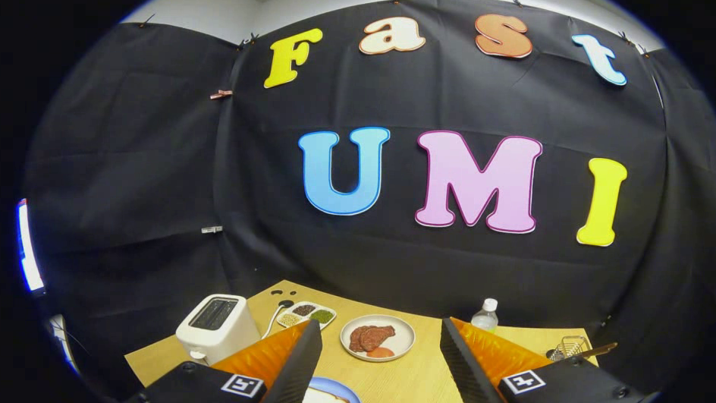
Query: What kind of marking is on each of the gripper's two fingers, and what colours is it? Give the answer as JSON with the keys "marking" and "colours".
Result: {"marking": "square fiducial tag", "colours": ["black", "white"]}
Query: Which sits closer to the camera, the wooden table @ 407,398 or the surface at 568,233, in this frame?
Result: Going with the wooden table @ 407,398.
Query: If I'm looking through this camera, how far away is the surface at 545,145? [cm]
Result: Maybe 55.6 cm.
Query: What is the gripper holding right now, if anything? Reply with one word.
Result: Nothing
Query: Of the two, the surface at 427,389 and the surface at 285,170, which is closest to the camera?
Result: Going with the surface at 427,389.
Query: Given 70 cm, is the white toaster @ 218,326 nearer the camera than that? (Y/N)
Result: Y
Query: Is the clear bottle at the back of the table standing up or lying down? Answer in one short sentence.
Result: The bottle is standing upright.
